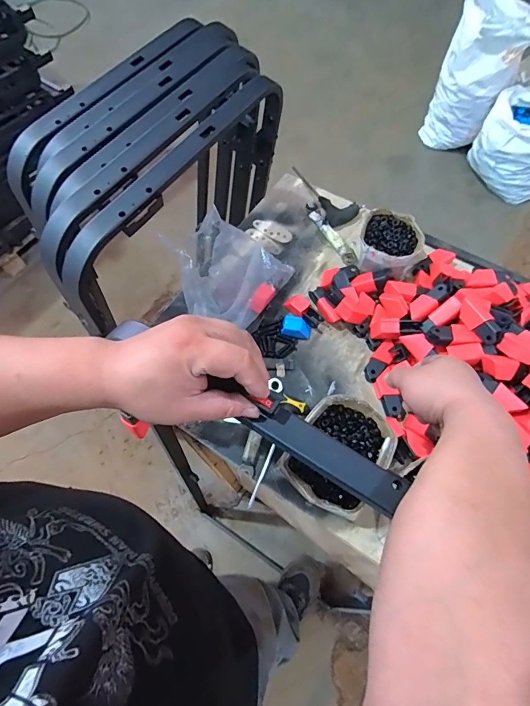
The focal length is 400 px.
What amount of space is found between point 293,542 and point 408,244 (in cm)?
99.6

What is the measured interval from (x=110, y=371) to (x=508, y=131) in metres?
2.315

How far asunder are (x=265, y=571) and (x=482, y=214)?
2095 millimetres

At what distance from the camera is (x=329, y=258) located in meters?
0.842

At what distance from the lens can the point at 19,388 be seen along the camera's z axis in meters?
0.313

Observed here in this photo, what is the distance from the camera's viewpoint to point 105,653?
24.2 centimetres

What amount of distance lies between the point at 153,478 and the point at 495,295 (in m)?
1.206

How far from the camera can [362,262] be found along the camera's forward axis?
784 mm

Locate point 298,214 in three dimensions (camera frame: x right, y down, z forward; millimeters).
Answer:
(75, -312, 901)

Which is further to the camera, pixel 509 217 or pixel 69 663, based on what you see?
pixel 509 217

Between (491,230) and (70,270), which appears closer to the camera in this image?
(70,270)

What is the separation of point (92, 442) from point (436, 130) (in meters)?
2.404

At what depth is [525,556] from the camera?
0.770 ft

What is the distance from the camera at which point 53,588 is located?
270 mm

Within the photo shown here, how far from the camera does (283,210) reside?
910 millimetres

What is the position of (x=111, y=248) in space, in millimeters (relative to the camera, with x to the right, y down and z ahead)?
(-685, -466, 1781)

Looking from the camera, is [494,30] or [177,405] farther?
[494,30]

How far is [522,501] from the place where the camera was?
264 millimetres

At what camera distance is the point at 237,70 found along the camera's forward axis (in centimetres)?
64.9

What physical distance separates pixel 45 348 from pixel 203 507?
3.455 ft

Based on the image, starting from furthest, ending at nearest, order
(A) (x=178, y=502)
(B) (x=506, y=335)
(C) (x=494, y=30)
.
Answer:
1. (C) (x=494, y=30)
2. (A) (x=178, y=502)
3. (B) (x=506, y=335)

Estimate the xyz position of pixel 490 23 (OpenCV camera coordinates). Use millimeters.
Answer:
(998, -1462, 1767)

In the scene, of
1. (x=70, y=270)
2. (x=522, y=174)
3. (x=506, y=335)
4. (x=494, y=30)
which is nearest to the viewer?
(x=70, y=270)
